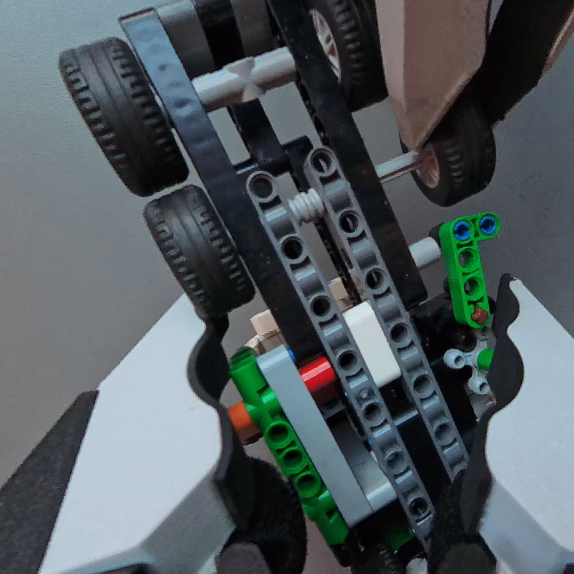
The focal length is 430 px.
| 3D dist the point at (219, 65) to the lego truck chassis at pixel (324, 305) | 6.1 cm |
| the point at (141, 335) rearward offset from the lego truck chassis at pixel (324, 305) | 8.2 cm |
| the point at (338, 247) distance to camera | 11.1 cm |
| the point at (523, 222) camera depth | 20.1 cm |
